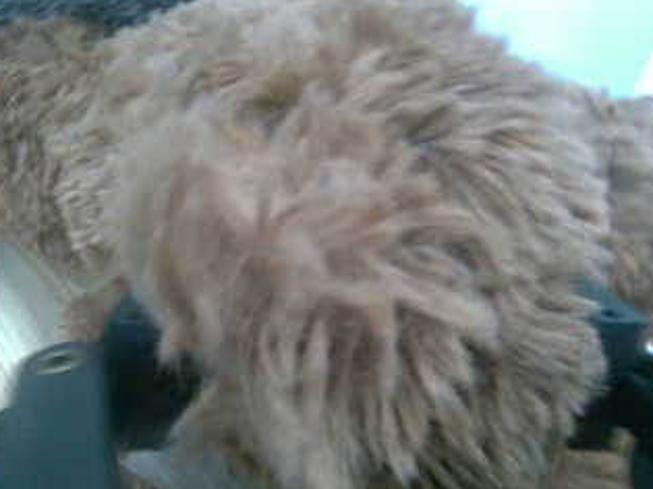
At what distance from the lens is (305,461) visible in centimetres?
6.3

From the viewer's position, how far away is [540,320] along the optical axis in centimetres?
7.1

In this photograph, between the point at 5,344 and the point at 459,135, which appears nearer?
the point at 459,135

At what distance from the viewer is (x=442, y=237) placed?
0.225 ft

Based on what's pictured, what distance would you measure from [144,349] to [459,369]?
0.163ft

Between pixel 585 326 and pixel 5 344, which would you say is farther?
pixel 5 344

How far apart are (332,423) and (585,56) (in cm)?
172.7

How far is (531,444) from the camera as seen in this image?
2.64 inches

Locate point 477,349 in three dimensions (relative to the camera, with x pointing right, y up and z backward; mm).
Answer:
(22, -16, -68)

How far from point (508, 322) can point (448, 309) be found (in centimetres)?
1.0

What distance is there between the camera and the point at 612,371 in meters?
0.075

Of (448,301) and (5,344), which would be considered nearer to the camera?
(448,301)

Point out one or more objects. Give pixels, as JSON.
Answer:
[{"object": "furry limb", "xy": [338, 220]}]

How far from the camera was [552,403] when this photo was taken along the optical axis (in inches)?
2.72

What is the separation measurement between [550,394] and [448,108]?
0.048 m

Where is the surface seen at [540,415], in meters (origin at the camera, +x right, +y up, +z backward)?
(0.032, -0.025, -0.068)

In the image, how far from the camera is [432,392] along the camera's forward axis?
6.4 cm

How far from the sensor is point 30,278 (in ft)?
0.606
